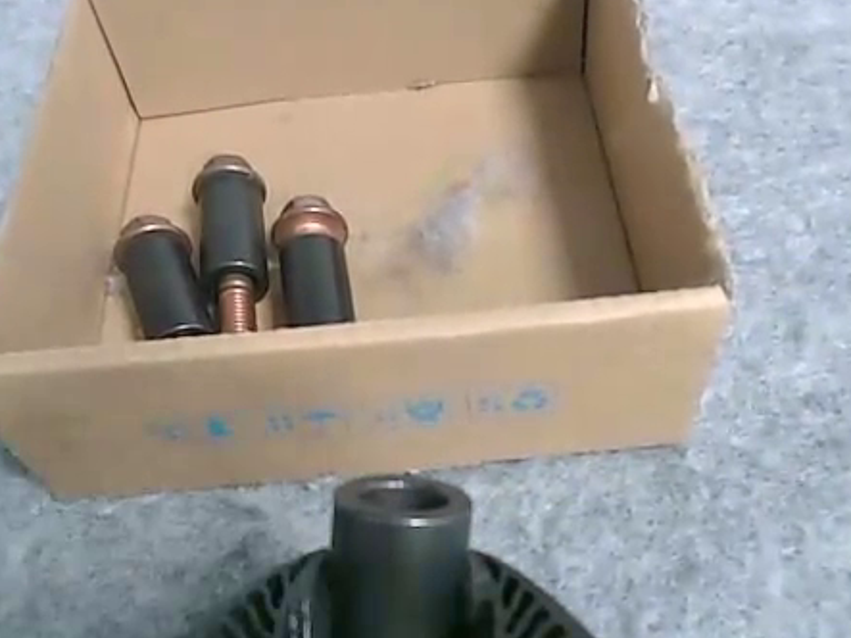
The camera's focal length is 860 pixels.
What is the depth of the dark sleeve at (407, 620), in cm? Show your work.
Physical span ≈ 2.0 cm
Opposite edges: (327, 611), (467, 628)
Apparent span = √((467 - 327)² + (628 - 611)²) = 141 px
Distance from the camera = focal length × physical span / apparent span = 860 × 2.0 / 141 = 12.2 cm
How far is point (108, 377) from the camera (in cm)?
16.8
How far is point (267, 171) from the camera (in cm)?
26.8
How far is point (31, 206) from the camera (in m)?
0.204
